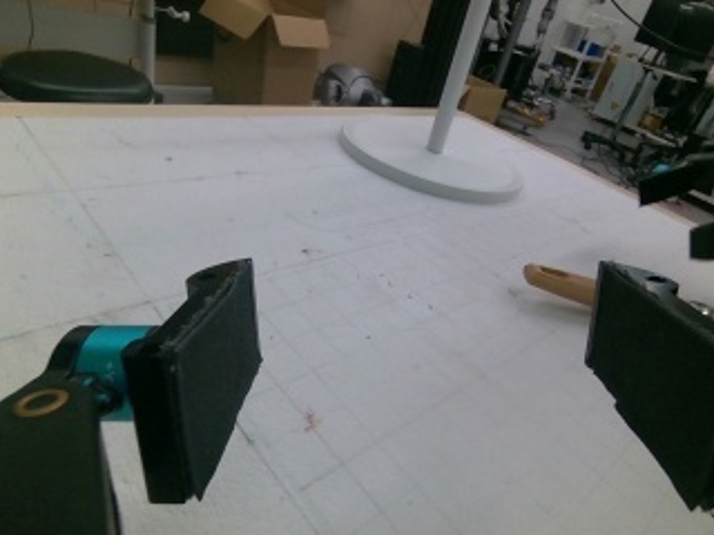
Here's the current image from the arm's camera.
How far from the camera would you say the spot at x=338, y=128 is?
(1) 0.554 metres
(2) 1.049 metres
(1)
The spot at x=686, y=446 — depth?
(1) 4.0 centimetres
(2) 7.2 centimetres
(2)
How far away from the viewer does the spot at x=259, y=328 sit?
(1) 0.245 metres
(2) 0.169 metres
(1)
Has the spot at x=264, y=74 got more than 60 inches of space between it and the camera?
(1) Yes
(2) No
(1)
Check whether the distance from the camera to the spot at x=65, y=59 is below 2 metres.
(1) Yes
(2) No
(1)
